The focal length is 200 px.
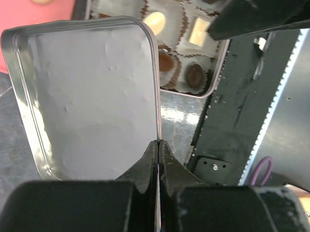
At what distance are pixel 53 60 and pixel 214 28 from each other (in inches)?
5.39

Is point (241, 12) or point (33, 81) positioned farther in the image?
point (33, 81)

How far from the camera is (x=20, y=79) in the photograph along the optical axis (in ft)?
0.615

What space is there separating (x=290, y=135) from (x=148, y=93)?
366mm

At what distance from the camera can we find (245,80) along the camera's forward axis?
342mm

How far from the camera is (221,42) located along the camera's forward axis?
28.6 centimetres

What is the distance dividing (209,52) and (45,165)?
0.856 ft

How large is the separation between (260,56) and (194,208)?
0.367m

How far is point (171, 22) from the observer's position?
0.926 ft

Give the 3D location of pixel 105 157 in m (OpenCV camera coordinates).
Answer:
(-0.046, 0.039, 0.189)

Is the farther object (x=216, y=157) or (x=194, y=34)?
(x=216, y=157)

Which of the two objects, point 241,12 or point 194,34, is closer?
point 241,12

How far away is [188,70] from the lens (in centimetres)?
30.6

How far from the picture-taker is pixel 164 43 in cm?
28.7

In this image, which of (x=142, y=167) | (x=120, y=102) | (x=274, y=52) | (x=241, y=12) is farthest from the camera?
(x=274, y=52)

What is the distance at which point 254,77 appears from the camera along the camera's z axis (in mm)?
342

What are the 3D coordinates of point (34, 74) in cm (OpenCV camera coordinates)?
(-11.1, -3.8, 18.7)

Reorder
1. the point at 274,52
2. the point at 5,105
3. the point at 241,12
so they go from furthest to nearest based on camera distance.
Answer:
the point at 274,52 → the point at 5,105 → the point at 241,12

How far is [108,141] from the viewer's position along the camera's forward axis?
18.1cm

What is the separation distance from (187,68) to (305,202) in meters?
0.347

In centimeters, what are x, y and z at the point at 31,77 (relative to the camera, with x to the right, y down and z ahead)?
(-11.4, -3.5, 18.8)

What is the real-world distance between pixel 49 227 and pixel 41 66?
18.6cm

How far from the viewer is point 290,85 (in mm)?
356
